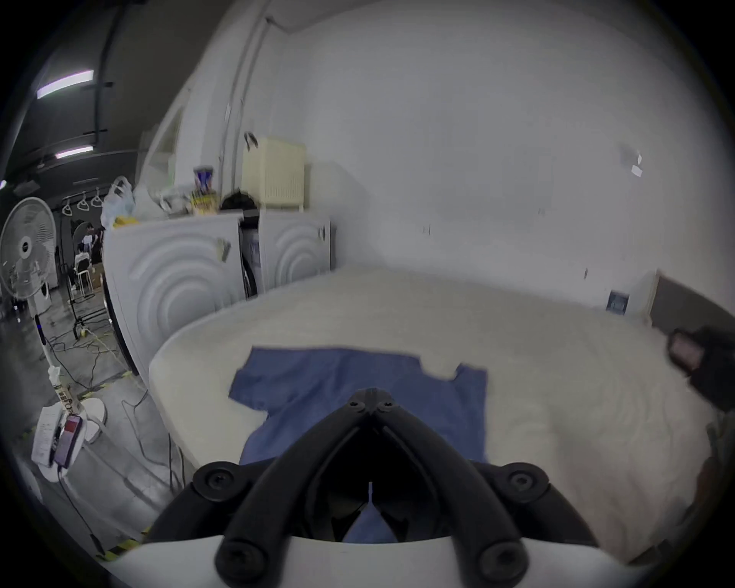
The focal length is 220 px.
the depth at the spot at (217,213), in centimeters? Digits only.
69.1
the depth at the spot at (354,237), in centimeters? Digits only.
142.3
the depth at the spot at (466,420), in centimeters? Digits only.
28.1
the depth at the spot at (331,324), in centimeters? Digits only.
58.1
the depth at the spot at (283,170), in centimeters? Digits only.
115.0
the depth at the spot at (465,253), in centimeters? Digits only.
111.9
